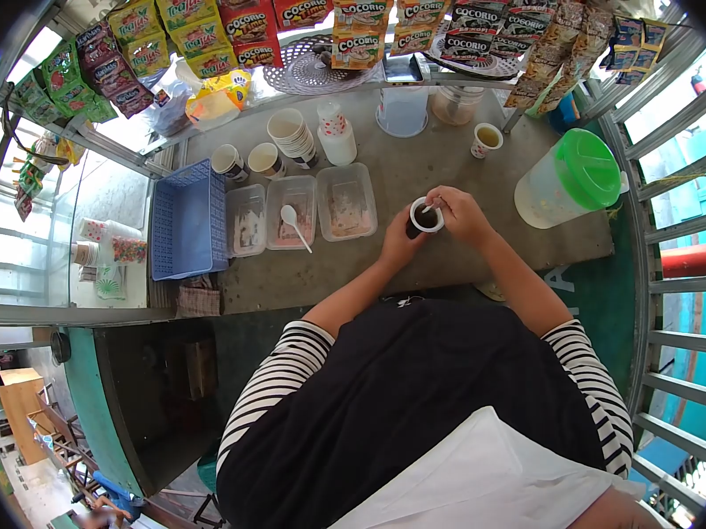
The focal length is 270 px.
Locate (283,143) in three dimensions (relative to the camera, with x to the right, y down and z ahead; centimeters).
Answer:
(-13.8, -23.8, 48.4)

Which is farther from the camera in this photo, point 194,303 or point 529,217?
point 194,303

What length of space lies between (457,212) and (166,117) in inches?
26.11

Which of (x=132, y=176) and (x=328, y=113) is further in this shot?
(x=132, y=176)

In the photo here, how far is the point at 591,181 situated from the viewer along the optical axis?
31.4 cm

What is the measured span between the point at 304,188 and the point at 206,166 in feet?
0.883

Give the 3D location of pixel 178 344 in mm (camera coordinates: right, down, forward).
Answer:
(-988, 441, 1249)

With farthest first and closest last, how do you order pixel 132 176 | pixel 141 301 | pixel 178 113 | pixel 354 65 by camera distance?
pixel 132 176 → pixel 141 301 → pixel 178 113 → pixel 354 65

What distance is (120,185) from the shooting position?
0.606 meters

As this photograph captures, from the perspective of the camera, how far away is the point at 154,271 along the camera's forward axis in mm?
561

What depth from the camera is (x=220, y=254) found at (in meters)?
0.582

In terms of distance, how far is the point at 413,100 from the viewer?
0.526 metres

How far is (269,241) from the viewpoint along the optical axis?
602 mm

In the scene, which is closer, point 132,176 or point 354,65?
point 354,65

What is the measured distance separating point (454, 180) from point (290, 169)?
40.5cm

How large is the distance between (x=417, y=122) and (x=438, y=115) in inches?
3.18

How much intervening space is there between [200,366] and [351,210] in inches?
52.35

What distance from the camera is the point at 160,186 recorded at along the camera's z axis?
1.962 feet

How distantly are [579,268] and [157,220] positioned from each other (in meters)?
1.414

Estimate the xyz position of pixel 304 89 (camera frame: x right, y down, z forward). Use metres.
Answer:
(-0.094, -0.336, 0.437)

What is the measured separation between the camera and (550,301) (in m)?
0.357

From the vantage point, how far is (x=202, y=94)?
374 mm

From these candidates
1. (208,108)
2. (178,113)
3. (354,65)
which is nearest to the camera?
(354,65)
